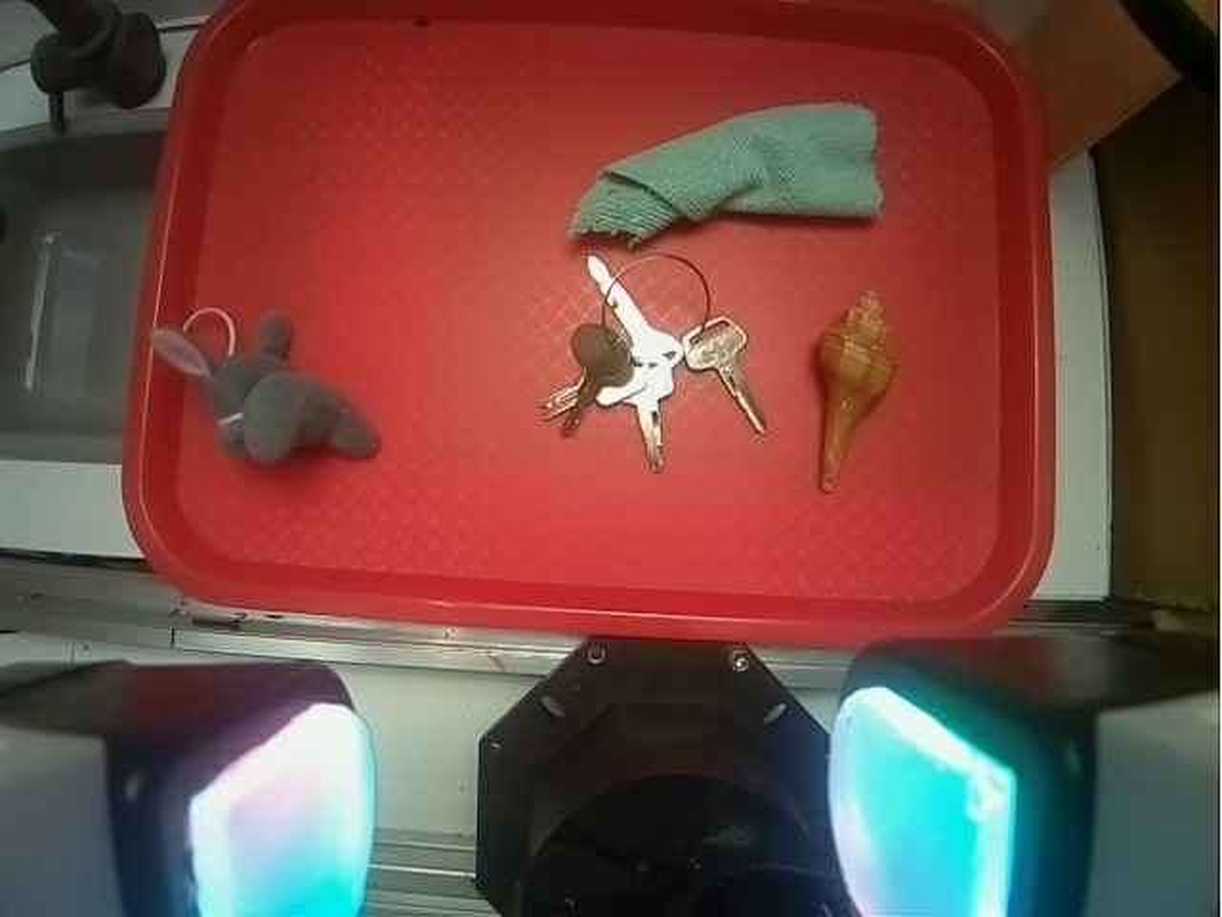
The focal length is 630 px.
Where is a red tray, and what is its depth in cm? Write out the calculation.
Location: (379, 163)
Endpoints: (140, 322), (1051, 322)
Apparent span = 1051 − 140 = 911 px
Real span ≈ 40.9 cm
Depth = focal length × real span / apparent span = 630 × 40.9 / 911 = 28.3 cm
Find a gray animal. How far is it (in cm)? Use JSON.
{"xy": [273, 409], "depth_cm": 23.9}
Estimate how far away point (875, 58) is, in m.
0.29
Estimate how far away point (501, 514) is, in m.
0.28
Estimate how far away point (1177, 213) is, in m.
0.24
